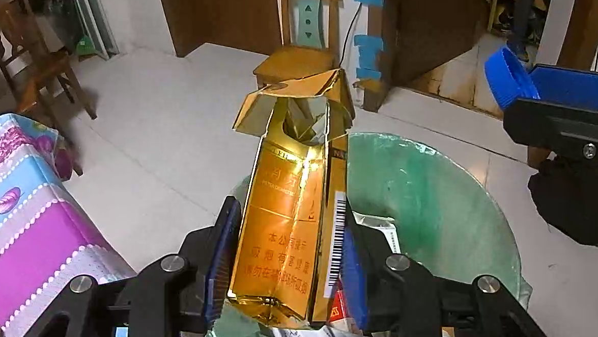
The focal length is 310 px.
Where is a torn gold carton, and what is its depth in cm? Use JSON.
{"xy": [292, 230], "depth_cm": 8.6}
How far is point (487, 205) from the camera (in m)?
0.201
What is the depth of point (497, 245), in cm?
18.4
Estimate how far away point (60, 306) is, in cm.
4.7
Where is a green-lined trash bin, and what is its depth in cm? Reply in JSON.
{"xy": [451, 226], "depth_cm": 23.2}
